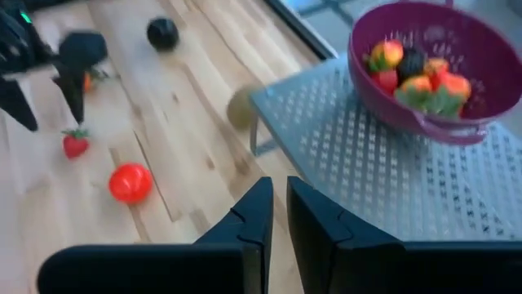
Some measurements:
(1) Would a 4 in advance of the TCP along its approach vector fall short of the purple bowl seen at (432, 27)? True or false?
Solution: true
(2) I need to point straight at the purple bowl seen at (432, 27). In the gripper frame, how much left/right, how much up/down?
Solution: 172 mm to the right, 74 mm up
